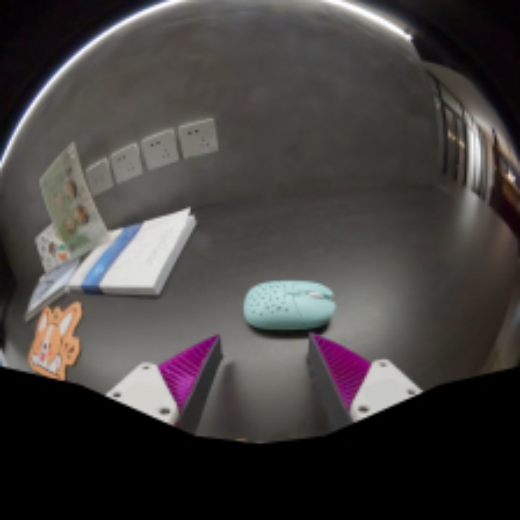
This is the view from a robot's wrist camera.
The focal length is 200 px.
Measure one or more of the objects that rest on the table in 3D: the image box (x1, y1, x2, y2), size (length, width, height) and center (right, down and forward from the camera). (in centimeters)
mint green computer mouse: [244, 281, 337, 330], [10.3, 5.2, 3.2], [3.5, 5.3, 22.2] cm

